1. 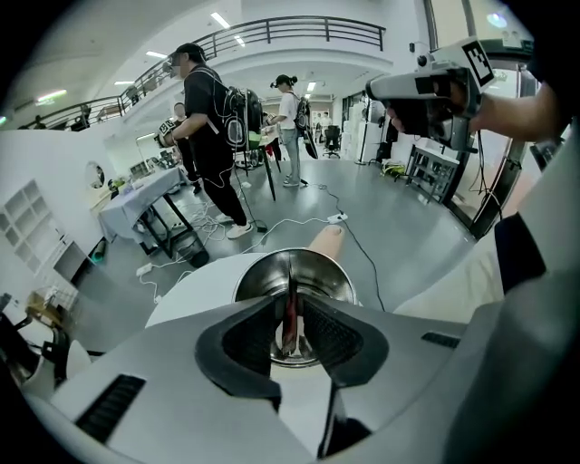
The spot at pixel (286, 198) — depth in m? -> 2.08
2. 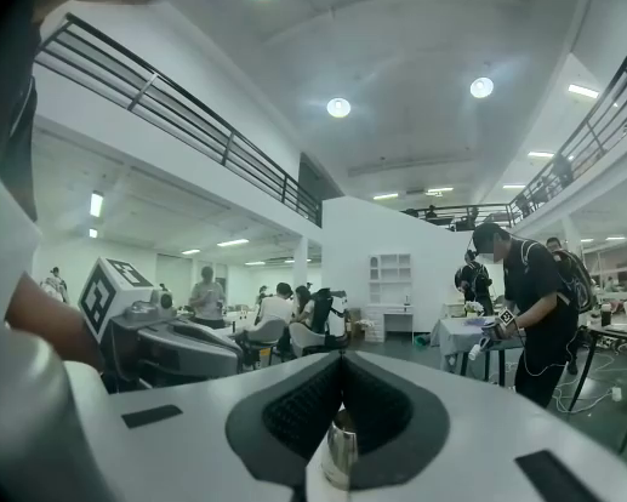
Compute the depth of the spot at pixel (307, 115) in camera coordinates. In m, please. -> 4.59
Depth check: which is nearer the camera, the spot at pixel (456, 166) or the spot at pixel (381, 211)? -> spot at pixel (381, 211)
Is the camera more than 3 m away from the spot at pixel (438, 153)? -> yep
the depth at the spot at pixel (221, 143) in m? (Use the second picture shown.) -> 2.98
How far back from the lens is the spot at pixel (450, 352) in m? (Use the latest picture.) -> 1.12
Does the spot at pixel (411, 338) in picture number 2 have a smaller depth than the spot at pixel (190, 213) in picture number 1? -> nope
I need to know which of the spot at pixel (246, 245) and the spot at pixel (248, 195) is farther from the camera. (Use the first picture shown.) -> spot at pixel (248, 195)
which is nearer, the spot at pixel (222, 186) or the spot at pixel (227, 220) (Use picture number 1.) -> spot at pixel (222, 186)
